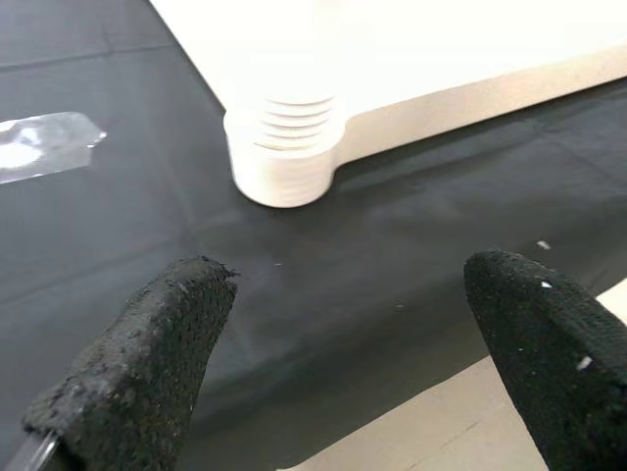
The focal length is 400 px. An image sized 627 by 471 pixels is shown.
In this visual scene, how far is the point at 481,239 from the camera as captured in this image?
0.739 ft

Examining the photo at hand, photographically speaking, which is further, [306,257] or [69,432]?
[306,257]

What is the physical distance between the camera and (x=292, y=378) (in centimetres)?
17.6

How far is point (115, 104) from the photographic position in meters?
0.265

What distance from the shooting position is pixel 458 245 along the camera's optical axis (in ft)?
0.725

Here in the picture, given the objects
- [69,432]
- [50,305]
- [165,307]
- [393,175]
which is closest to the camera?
[69,432]

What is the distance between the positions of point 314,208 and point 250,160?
0.151ft

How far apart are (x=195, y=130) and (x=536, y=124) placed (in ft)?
0.818

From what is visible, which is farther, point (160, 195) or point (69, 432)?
point (160, 195)

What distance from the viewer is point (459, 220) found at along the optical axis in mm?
233

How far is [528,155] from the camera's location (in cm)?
27.6

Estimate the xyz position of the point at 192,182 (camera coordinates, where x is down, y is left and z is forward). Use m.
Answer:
(-0.031, 0.071, 0.229)

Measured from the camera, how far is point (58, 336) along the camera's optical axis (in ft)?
0.561

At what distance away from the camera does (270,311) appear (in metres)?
0.184

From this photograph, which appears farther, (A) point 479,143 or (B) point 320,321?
(A) point 479,143

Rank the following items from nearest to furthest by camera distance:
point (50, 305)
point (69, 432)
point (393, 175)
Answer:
point (69, 432)
point (50, 305)
point (393, 175)

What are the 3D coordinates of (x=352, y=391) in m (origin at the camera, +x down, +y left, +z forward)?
(0.075, -0.017, 0.195)

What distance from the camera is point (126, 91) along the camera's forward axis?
0.275m

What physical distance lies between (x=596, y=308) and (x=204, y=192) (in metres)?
0.195

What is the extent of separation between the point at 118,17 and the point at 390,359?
1.157 feet

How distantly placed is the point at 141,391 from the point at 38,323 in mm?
148

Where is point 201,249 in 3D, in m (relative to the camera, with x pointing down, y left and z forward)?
(0.007, 0.058, 0.202)
